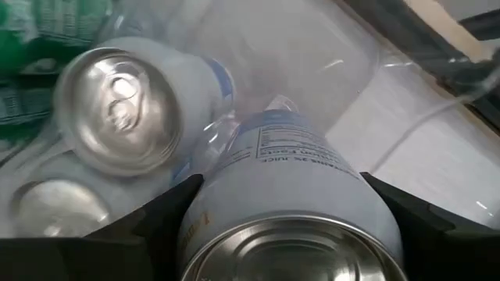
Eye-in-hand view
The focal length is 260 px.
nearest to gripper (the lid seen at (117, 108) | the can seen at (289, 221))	The can
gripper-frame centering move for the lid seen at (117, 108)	76 mm left, 28 mm up
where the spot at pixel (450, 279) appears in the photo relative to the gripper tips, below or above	Below
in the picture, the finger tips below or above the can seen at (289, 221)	Above
